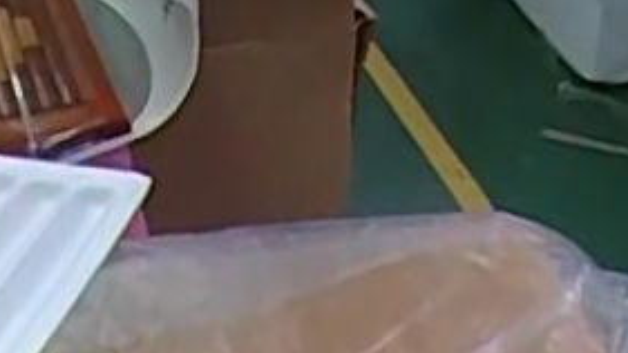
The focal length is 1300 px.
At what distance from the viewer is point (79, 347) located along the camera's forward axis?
875 millimetres

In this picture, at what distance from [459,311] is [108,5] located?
0.556 metres

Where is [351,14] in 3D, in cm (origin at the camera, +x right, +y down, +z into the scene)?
(4.7, -19.9, 161.0)

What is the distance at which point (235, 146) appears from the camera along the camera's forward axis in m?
1.802

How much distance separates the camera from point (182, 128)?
178.4 cm

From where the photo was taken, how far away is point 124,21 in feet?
4.265

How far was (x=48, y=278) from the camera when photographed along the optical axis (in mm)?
396

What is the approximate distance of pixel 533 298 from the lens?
3.048 ft

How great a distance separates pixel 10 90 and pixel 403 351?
454 mm

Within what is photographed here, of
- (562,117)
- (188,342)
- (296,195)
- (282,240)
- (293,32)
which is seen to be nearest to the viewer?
(188,342)

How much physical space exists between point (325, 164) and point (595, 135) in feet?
1.687

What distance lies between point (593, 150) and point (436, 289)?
1.206 metres

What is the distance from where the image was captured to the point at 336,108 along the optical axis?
68.94 inches

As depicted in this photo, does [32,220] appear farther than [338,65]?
No

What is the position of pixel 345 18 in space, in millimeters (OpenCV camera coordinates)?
(39, -193, 1605)

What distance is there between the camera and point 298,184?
1.874 metres

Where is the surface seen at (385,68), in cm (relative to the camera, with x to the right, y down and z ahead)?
(11.0, -16.7, 201.1)

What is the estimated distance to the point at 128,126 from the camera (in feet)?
3.653

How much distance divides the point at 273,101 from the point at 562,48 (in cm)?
76.3

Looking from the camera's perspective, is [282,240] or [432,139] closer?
[282,240]

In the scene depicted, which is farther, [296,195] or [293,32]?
[296,195]

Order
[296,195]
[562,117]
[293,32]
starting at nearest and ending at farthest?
[293,32] < [296,195] < [562,117]

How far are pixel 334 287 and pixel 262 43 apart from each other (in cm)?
73.6
